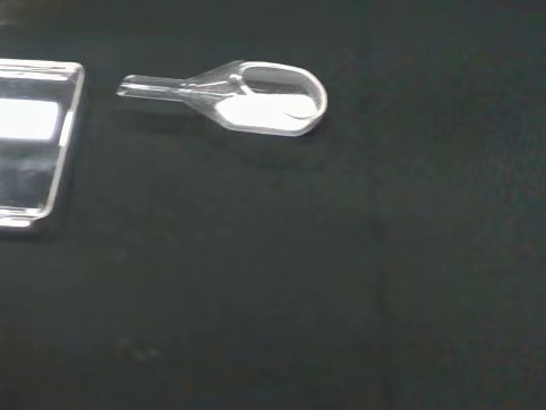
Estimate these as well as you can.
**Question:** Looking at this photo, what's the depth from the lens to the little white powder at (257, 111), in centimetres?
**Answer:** around 36.6cm

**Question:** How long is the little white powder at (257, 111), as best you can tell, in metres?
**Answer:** around 0.051m

